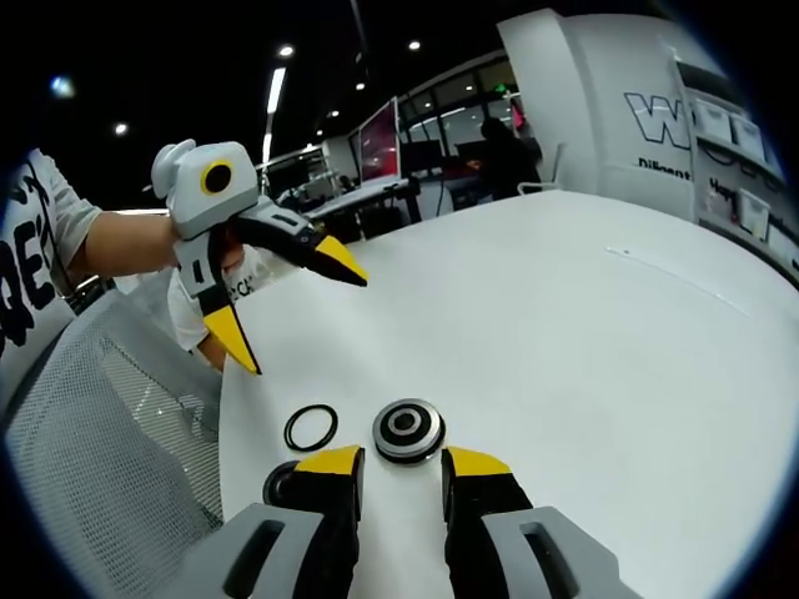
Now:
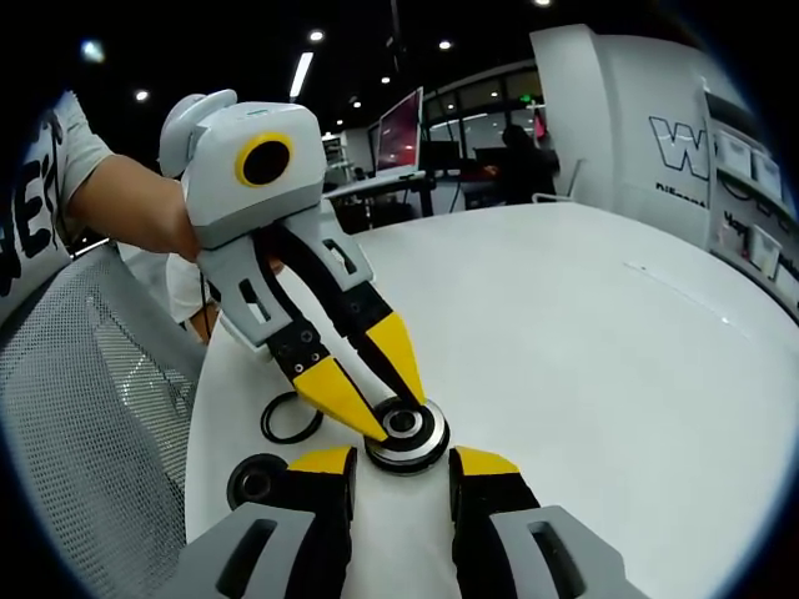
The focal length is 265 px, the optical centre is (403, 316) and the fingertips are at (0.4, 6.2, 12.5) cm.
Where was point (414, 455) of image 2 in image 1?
[417, 447]
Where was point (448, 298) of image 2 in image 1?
[440, 304]
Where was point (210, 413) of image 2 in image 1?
[235, 432]
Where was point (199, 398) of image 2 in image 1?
[222, 419]
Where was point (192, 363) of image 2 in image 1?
[210, 387]
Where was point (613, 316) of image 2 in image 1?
[598, 304]
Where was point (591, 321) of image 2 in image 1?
[576, 312]
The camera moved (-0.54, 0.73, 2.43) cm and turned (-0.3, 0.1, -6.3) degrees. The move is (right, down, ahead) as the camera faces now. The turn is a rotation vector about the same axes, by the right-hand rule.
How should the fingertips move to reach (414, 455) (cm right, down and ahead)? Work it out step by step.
In image 1: (417, 447)
Lens distortion: too large to triangulate
Depth by eye ≈ 10.8 cm
Right of the camera ≈ 0.5 cm
Down from the camera ≈ 6.3 cm
Offset = (right, down, depth) − fingertips = (0.5, 6.3, 10.8) − (0.4, 6.2, 12.5) = (0.1, 0.1, -1.7) cm
Is that point where the fingertips would close? yes
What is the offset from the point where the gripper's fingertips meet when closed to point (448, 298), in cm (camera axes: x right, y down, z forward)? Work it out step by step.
In image 1: (440, 304)
Lens distortion: small
Without the rotation = (440, 304) rotated by (0.3, -0.1, 6.3) degrees = (441, 307)
Disparity in y = 307 − 298 = 9 px, too small to triangulate
Depth by eye ≈ 26.1 cm
Right of the camera = (x − centre x) × depth / focal length = (448 − 403) × 26.1 / 265 = 4.4 cm
Down from the camera = (y − centre y) × depth / focal length = (298 − 316) × 26.1 / 265 = -1.8 cm
Offset = (right, down, depth) − fingertips = (4.4, -1.8, 26.1) − (0.4, 6.2, 12.5) = (4.0, -8.0, 13.6) cm
Is that point where the fingertips would close? no
